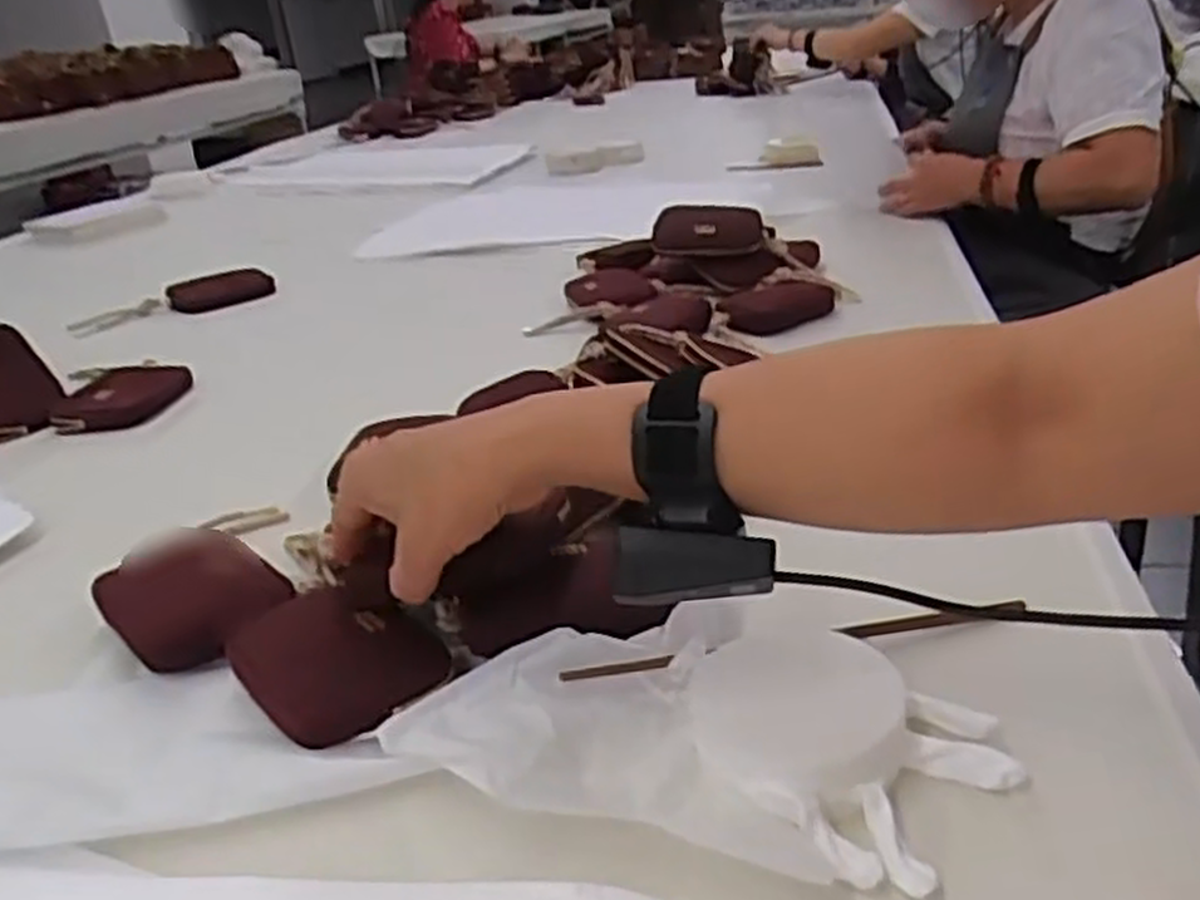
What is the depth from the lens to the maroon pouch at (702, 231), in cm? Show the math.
Opposite edges: (651, 231), (767, 231)
True size across the line of sight ≈ 12.5 cm
Apparent size = 767 - 651 = 116 px
Focal length ≈ 990 px
Distance = focal length · true size / apparent size = 990 · 12.5 / 116 = 106.7 cm
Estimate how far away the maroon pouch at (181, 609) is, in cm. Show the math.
Opposite edges: (127, 647), (246, 544)
True size across the line of sight ≈ 8.9 cm
Apparent size = √((246 - 127)² + (647 - 544)²) = 157 px
Distance = focal length · true size / apparent size = 990 · 8.9 / 157 = 56.1 cm
